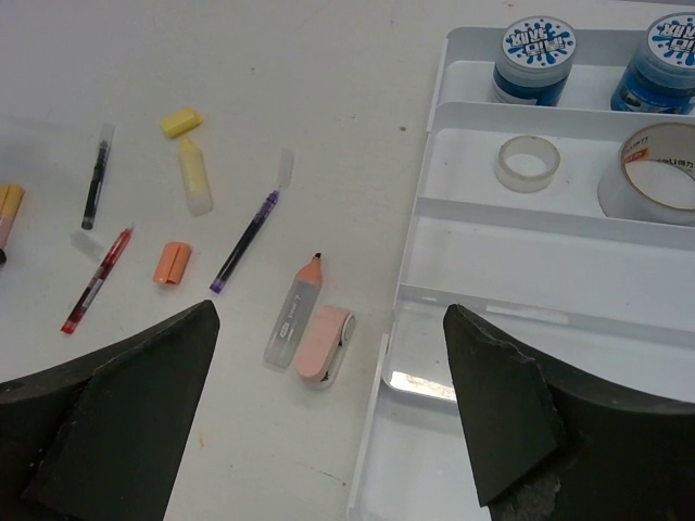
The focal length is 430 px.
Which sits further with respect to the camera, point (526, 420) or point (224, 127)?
point (224, 127)

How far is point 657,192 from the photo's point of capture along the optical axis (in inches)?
14.04

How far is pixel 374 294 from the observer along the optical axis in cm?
36.8

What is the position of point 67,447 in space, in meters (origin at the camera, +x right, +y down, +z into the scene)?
(-0.047, 0.031, 0.071)

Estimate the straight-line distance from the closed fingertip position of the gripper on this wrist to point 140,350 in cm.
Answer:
6.6

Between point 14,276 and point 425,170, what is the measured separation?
0.44 meters

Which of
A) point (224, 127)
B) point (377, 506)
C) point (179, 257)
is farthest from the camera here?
point (224, 127)

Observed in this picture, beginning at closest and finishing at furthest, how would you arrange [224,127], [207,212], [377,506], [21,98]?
1. [377,506]
2. [207,212]
3. [224,127]
4. [21,98]

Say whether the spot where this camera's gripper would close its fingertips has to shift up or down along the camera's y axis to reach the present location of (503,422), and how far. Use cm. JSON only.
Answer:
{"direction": "down", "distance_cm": 2.0}

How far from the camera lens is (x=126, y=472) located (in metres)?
0.09

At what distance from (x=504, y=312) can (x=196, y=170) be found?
331 millimetres

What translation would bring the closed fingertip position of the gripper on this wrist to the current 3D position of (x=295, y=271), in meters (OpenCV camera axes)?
(-0.041, -0.012, 0.240)

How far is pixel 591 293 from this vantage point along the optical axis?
33.3 cm

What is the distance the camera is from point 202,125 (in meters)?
0.48

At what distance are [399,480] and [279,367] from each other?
12.8cm

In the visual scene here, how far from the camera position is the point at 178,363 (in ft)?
0.39

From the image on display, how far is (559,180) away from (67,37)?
2.210ft

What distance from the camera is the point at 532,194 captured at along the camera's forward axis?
37.6 centimetres

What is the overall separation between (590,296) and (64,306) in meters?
0.48

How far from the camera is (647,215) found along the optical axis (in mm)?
319

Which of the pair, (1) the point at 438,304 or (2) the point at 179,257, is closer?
(1) the point at 438,304

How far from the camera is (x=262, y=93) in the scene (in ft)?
1.60

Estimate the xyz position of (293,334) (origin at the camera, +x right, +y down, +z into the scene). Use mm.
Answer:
(-46, 57, 359)

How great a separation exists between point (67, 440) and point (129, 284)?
1.252 feet

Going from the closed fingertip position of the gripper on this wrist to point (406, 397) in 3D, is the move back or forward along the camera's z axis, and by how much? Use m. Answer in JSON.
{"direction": "forward", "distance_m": 0.178}

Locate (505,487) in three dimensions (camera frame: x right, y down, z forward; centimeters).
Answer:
(3.6, 5.1, 9.6)

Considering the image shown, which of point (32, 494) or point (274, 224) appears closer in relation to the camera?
point (32, 494)
